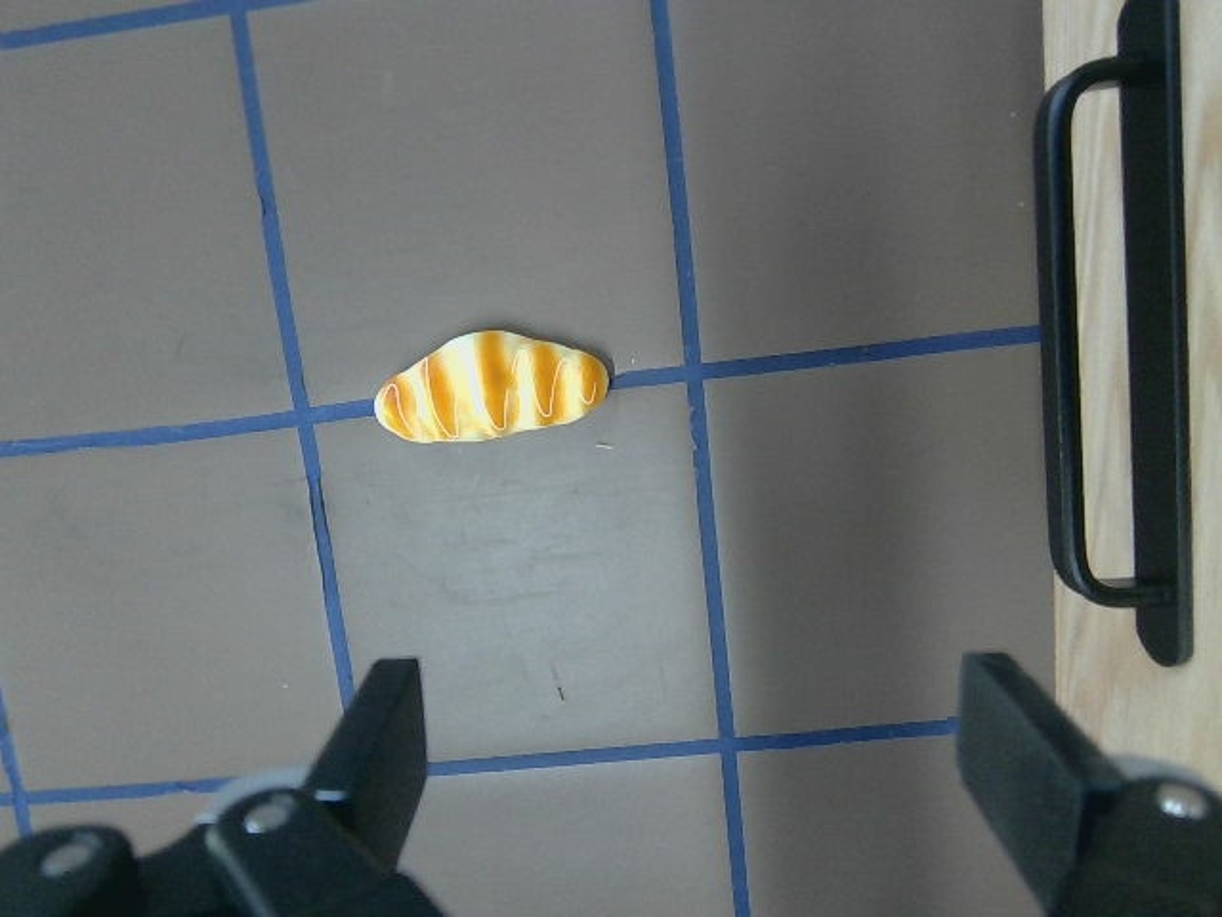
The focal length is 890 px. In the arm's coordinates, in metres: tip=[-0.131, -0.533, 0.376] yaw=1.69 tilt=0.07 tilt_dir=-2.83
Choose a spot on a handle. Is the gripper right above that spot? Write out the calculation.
Handle: at (1156, 325)
Where the gripper would land: (669, 435)
Error right in the picture ≈ 0.169 m
Error up in the picture ≈ 0.060 m
Picture right, in the arm's axes = (cos(yaw), sin(yaw)) = (cos(1.69), sin(1.69)) = (-0.119, 0.993)
Picture up, in the arm's axes = (-sin(yaw), cos(yaw)) = (-0.993, -0.119)
Move = error right × picture right + error up × picture up = 0.169 × (-0.119, 0.993) + 0.060 × (-0.993, -0.119) = (-0.080, 0.161) m
New position = tip + move = (-0.131, -0.533) + (-0.080, 0.161) = (-0.211, -0.372) m
Length of the move = √((-0.080)² + 0.161²) = 0.180 m
Lined up (within 0.02 m)? 0.180 ≥ 0.02, so no
